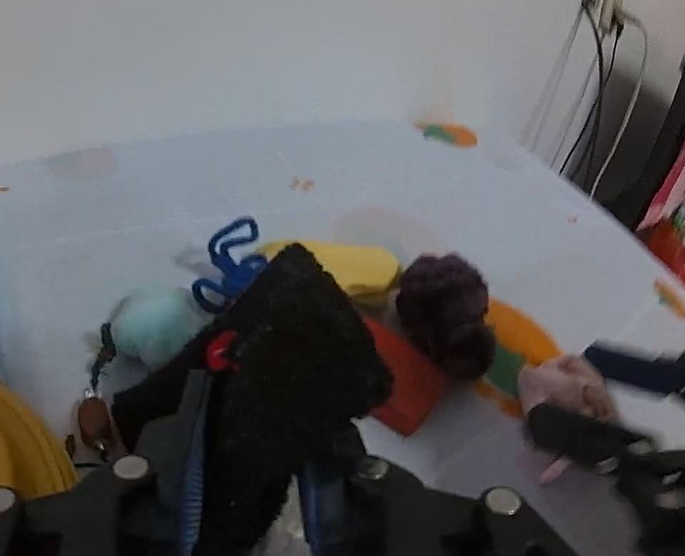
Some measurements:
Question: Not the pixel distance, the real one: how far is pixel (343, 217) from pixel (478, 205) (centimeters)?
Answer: 14.2 centimeters.

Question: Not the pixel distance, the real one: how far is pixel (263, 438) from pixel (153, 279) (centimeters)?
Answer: 14.5 centimeters.

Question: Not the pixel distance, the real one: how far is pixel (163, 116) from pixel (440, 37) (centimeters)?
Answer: 29.9 centimeters.

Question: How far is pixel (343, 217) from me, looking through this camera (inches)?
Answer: 11.6 inches.

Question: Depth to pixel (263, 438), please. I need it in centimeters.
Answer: 8.8 centimeters.

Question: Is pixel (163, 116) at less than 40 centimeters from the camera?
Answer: Yes.

